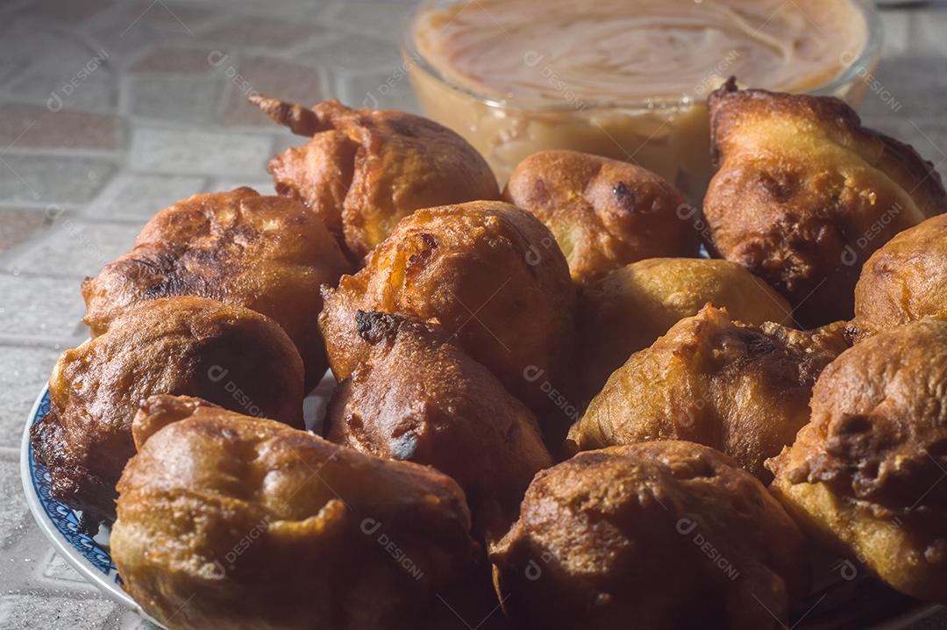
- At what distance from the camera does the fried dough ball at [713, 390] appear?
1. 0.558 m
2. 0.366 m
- 2. 0.366 m
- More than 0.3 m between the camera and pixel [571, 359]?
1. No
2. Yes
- 2. Yes
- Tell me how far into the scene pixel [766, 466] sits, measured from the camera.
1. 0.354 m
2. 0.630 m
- 1. 0.354 m
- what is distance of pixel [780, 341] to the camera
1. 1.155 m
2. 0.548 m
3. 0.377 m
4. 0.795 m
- 3. 0.377 m
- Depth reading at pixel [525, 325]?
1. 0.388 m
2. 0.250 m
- 1. 0.388 m
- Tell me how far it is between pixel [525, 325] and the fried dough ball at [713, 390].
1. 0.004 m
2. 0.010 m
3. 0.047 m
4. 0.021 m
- 3. 0.047 m
